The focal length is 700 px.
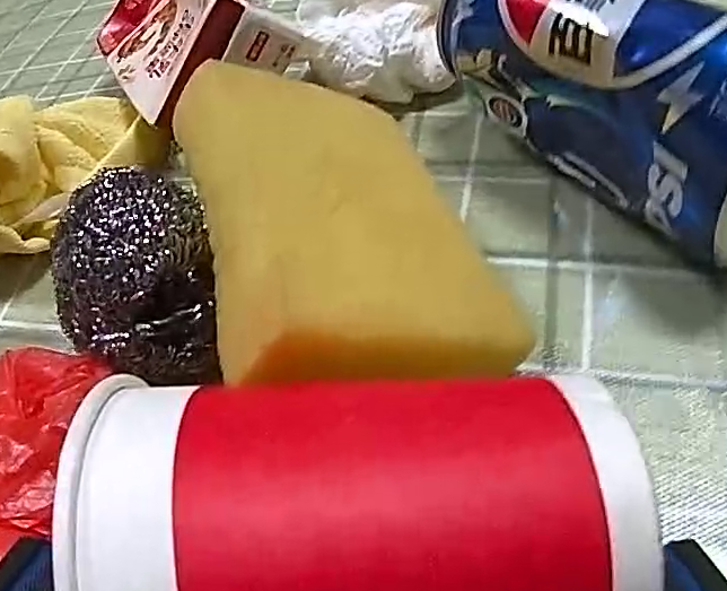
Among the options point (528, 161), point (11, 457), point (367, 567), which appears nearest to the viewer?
point (367, 567)

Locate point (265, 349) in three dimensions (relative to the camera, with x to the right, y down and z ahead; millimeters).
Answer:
(-18, 10, 125)

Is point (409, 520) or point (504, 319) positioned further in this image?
point (504, 319)

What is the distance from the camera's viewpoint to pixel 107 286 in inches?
6.34

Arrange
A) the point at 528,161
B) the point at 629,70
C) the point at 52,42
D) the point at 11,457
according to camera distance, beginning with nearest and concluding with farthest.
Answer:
1. the point at 11,457
2. the point at 629,70
3. the point at 528,161
4. the point at 52,42

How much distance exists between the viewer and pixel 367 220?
0.506 feet

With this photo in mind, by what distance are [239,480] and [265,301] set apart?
0.152 ft

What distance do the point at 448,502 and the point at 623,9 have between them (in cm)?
12.6

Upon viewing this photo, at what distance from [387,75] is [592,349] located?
0.385 feet

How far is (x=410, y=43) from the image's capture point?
22.5cm

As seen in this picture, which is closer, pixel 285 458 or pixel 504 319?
pixel 285 458

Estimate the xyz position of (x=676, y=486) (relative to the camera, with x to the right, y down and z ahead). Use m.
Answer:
(0.069, 0.041, 0.138)

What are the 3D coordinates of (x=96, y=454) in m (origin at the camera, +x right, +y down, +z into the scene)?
(-0.038, 0.022, 0.092)

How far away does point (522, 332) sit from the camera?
152mm

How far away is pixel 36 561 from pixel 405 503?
59 mm

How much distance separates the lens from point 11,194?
21.1 cm

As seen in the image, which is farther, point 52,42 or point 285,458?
point 52,42

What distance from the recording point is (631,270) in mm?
179

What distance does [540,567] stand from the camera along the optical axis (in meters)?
0.09

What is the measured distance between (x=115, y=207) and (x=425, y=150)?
0.10 metres

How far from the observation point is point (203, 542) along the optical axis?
3.34 inches

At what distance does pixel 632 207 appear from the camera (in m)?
0.18

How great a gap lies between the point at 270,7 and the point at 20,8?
0.23 metres
